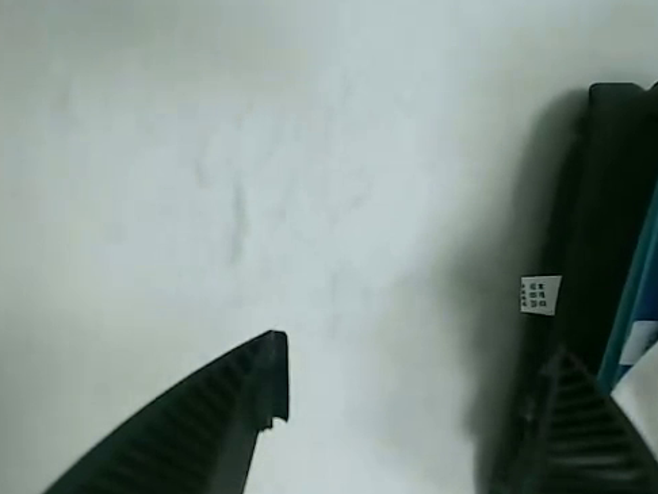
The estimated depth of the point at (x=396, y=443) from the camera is 25 cm.
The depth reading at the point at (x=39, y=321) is 23 cm.
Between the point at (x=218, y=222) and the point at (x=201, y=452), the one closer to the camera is the point at (x=201, y=452).
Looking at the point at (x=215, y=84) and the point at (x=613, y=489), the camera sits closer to the point at (x=613, y=489).
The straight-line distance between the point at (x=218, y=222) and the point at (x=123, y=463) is 14 cm.
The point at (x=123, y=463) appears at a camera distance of 9 cm.
